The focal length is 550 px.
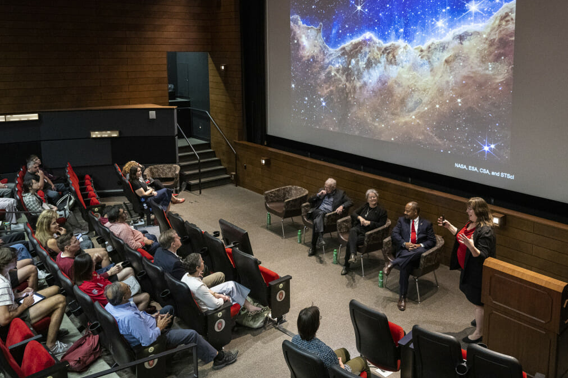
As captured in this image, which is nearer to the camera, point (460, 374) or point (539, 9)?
point (460, 374)

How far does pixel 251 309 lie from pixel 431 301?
2192mm

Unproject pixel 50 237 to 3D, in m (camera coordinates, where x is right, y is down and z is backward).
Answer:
(-2.72, 0.56, -6.42)

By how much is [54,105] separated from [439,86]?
24.4 feet

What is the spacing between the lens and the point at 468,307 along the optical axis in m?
6.36

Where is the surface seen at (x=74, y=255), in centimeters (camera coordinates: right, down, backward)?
(-216, 68, -569)

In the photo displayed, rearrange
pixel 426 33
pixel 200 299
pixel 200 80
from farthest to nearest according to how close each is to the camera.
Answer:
1. pixel 200 80
2. pixel 426 33
3. pixel 200 299

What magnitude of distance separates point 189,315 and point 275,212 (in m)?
3.61

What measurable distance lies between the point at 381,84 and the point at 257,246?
308cm

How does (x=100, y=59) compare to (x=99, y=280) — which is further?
(x=100, y=59)

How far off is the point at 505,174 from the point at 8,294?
5726mm

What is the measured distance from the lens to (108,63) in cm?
1114

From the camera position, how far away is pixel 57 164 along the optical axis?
1053 centimetres

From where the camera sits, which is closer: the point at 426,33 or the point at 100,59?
the point at 426,33

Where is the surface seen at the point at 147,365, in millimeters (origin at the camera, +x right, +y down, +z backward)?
(-1110, 1434, -4485)

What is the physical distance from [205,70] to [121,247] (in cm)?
722

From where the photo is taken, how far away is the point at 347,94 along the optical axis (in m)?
8.98

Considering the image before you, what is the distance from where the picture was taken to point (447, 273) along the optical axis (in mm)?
7306

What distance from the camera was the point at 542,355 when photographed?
178 inches

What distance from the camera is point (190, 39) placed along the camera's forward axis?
1174 centimetres

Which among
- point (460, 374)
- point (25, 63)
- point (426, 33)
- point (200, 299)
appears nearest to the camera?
point (460, 374)

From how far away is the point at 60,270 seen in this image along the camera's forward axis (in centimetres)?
547

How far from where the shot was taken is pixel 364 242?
23.3ft
